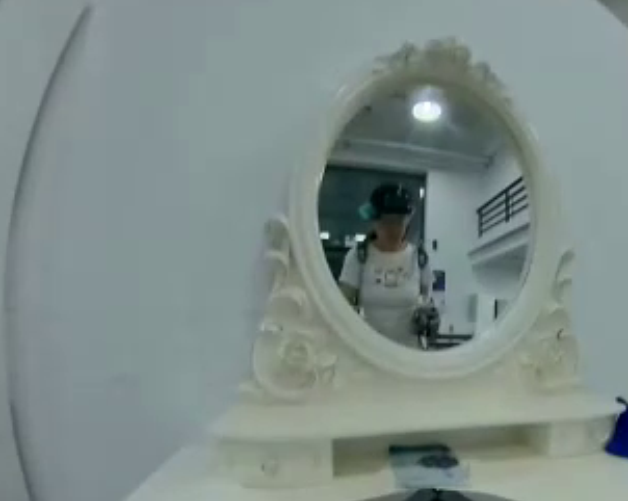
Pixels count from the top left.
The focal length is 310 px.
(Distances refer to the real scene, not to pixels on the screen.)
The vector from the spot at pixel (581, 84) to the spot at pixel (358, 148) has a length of 65.8 centimetres.
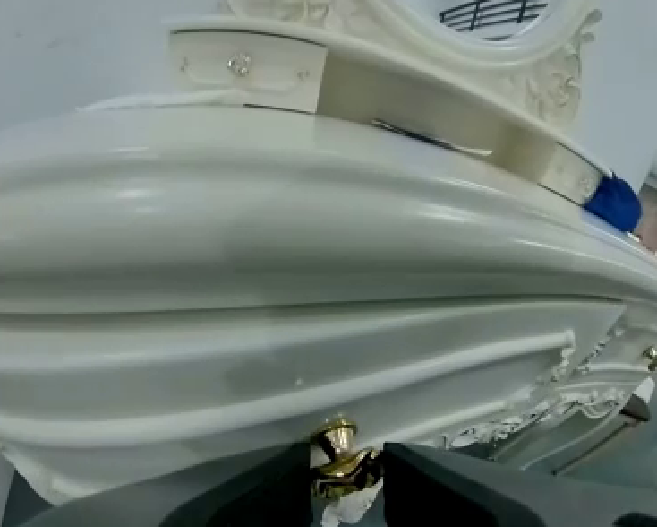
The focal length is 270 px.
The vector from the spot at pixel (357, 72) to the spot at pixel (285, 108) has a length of 10.4 centimetres.
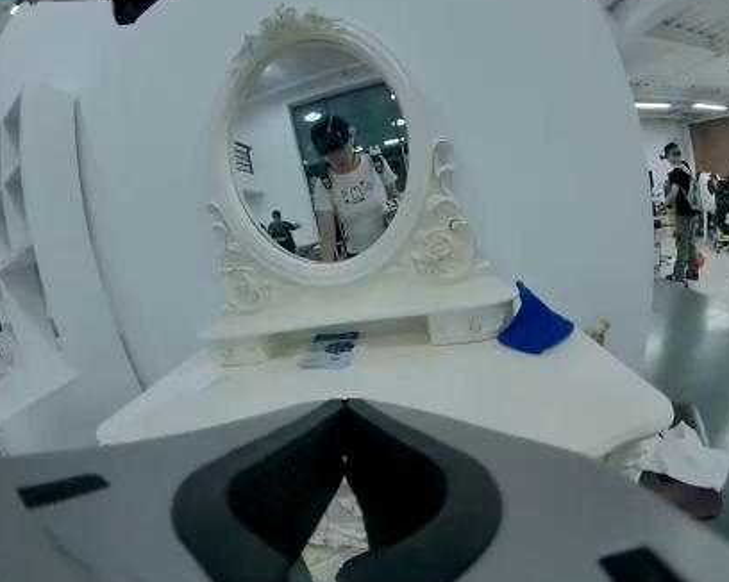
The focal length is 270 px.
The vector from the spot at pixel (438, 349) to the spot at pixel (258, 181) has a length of 58.8 centimetres.
